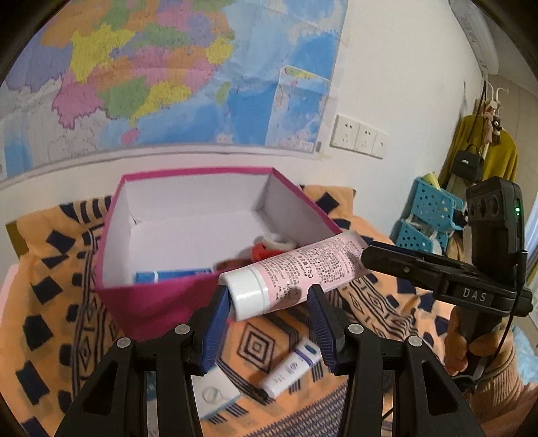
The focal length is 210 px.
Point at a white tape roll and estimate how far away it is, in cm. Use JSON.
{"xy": [288, 243], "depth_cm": 36.4}
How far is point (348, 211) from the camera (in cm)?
56.9
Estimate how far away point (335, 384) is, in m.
0.191
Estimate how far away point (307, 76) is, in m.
0.339
